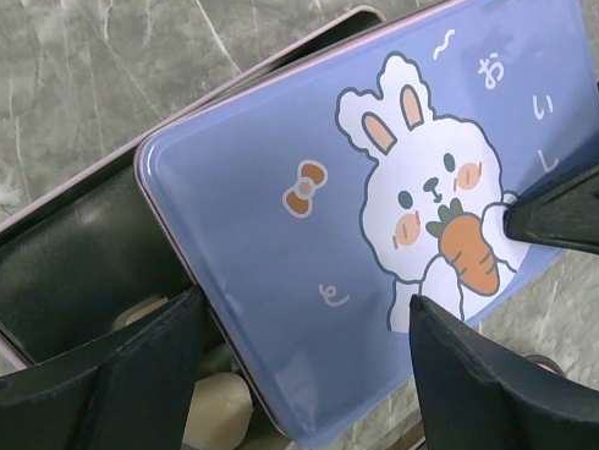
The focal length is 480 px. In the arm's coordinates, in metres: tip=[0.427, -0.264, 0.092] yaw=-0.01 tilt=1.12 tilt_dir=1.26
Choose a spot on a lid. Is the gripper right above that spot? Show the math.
Lid: at (345, 188)
Where the gripper would land: (299, 303)
Offset right in the image ~ 0.013 m
Offset up in the image ~ 0.038 m
Image right, in the arm's axes = (cos(yaw), sin(yaw)) = (cos(-0.01), sin(-0.01)) = (1.000, -0.010)
Image up, in the arm's axes = (-sin(yaw), cos(yaw)) = (0.010, 1.000)
Move = offset right * image right + offset up * image up = 0.013 * (1.000, -0.010) + 0.038 * (0.010, 1.000) = (0.013, 0.038) m
Goal = tip + move = (0.427, -0.264) + (0.013, 0.038) = (0.440, -0.226) m
Distance to move = sqrt(0.013**2 + 0.038**2) = 0.040 m
Lined up (within 0.02 m)? 0.040 >= 0.02, so no
